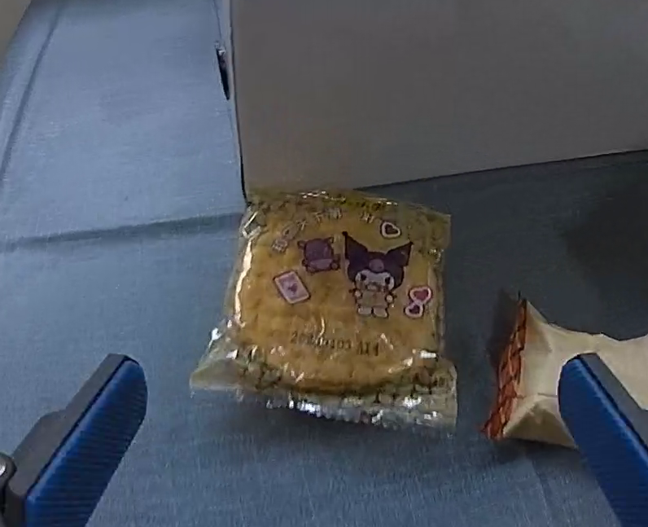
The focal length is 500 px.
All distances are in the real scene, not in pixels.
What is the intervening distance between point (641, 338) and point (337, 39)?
0.168 metres

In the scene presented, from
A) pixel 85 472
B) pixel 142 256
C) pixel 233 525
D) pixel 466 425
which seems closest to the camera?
pixel 85 472

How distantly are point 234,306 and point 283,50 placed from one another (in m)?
0.086

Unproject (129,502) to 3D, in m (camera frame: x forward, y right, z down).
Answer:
(0.146, -0.066, 0.081)

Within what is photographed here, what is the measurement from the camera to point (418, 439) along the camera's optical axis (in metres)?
0.164

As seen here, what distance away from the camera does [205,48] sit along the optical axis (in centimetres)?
27.5

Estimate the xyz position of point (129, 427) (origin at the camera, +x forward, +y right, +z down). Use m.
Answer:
(0.102, -0.044, 0.037)

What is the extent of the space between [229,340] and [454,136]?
0.413ft

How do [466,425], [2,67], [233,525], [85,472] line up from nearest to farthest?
[85,472], [233,525], [466,425], [2,67]

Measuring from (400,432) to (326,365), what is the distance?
36 mm

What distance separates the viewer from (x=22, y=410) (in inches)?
6.18

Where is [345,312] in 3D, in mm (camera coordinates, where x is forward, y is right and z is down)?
(171, 7, 17)

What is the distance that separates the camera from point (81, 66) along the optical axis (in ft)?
0.862

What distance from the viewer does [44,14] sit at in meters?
0.299

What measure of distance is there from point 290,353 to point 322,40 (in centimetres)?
10.2

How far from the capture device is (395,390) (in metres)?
0.159

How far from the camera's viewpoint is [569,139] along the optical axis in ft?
0.738

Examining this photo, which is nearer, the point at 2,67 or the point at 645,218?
the point at 645,218

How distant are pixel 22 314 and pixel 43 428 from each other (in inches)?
4.69

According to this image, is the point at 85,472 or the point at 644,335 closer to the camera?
the point at 85,472

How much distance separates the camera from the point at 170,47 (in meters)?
0.275

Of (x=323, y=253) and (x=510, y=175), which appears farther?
(x=510, y=175)

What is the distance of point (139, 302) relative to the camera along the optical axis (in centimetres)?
18.5
